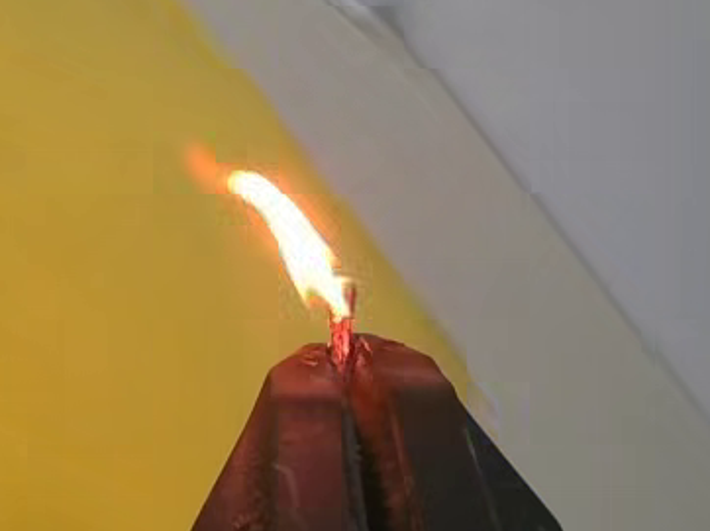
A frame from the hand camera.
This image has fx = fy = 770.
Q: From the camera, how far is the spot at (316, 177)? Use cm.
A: 38.7 cm
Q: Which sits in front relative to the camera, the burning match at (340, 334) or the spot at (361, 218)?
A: the burning match at (340, 334)
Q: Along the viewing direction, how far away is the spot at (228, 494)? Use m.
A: 0.069 m
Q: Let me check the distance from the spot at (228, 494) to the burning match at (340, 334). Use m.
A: 0.032 m
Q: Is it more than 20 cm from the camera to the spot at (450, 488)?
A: nope
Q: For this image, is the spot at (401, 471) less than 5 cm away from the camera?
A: nope
